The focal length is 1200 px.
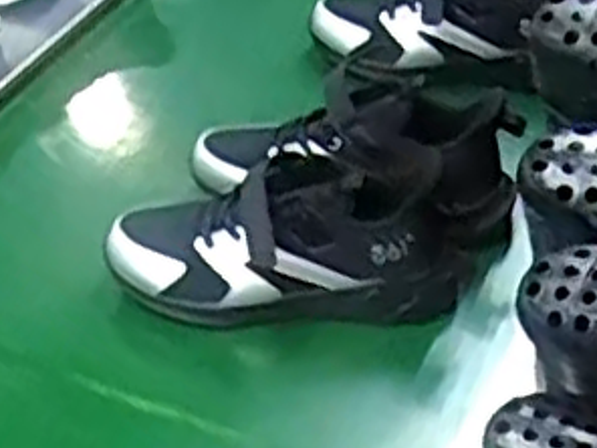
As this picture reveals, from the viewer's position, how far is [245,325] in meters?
0.88

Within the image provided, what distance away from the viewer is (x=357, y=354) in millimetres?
887

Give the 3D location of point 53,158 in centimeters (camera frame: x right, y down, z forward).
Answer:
(-21.6, -5.8, 105.5)

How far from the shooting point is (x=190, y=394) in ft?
2.76

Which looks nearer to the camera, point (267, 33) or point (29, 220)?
point (29, 220)

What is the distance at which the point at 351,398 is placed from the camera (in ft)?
2.83

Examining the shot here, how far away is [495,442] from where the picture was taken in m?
0.62

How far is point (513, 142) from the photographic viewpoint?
3.003ft

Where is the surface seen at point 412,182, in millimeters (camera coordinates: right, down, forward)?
(81, -29, 845)

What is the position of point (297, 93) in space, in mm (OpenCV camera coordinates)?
(-1, -131, 1208)

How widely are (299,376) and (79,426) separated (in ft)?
0.53

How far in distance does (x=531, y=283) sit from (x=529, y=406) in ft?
0.21

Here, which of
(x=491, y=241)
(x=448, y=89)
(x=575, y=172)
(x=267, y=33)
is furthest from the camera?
(x=267, y=33)

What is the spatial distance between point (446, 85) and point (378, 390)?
0.34m

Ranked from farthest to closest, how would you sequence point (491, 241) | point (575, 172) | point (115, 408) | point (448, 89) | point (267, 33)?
point (267, 33)
point (448, 89)
point (491, 241)
point (115, 408)
point (575, 172)

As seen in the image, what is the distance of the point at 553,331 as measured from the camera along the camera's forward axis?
0.62 meters

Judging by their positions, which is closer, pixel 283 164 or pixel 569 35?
pixel 569 35

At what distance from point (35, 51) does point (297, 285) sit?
0.48 meters

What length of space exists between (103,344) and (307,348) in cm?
15.0

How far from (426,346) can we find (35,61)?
0.54 meters

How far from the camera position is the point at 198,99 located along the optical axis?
1222mm

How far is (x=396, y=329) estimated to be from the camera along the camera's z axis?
2.924 feet

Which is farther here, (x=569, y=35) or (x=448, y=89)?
(x=448, y=89)
